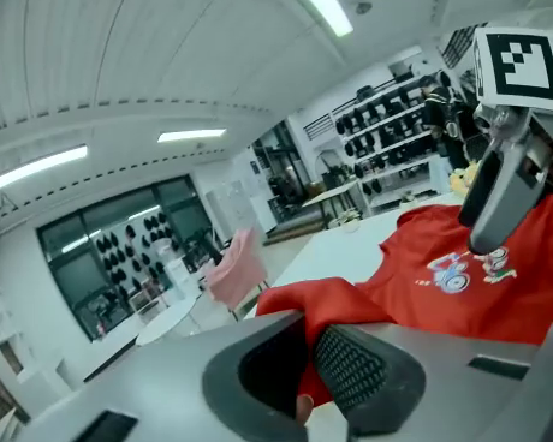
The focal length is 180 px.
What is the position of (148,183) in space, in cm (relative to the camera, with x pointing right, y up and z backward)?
(-279.4, 79.4, -360.6)

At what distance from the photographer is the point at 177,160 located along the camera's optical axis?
402.5 centimetres

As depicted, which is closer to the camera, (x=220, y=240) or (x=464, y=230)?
(x=464, y=230)

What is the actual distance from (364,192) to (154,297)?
14.795ft

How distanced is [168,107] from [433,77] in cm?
380.1

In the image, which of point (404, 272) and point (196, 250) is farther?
point (196, 250)

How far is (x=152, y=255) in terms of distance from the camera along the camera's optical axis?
353.3 cm

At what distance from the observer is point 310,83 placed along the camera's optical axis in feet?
10.131

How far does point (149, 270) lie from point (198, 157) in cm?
285.7

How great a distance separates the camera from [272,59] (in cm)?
210.9

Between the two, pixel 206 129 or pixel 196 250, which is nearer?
pixel 206 129

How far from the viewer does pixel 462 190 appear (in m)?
0.367

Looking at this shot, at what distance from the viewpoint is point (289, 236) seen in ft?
13.851

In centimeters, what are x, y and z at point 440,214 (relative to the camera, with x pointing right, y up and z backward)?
(37.4, 1.5, -31.3)

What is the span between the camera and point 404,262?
0.301 meters

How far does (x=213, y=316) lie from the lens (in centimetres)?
239.3

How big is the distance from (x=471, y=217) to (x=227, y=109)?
357.6 centimetres

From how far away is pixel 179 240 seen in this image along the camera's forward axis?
402.7 centimetres

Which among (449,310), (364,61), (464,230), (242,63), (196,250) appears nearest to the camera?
(449,310)

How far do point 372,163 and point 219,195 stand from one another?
333.5 cm

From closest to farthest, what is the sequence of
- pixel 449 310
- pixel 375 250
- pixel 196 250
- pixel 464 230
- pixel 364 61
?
1. pixel 449 310
2. pixel 464 230
3. pixel 375 250
4. pixel 364 61
5. pixel 196 250

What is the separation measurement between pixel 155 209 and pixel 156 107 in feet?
7.990

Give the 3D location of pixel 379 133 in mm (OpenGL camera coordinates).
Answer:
(1613, 1433, -2439)
